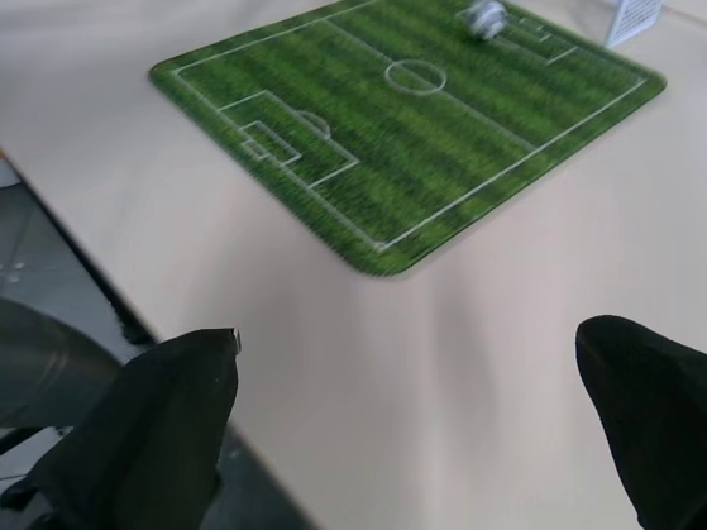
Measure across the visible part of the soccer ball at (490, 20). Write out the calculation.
Real size ≈ 2.6 cm
Edge pixels: (466, 20), (506, 20)
Size in the image = 506 - 466 = 40 px
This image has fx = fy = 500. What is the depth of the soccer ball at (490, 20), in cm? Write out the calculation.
Distance = focal length * real size / size in the image = 500 * 2.6 / 40 = 32.5 cm
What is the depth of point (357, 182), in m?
0.23
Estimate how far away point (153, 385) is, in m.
0.07
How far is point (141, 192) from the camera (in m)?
0.23
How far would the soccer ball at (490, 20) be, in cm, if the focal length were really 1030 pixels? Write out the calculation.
Distance = focal length * real size / size in the image = 1030 * 2.6 / 40 = 67.0 cm
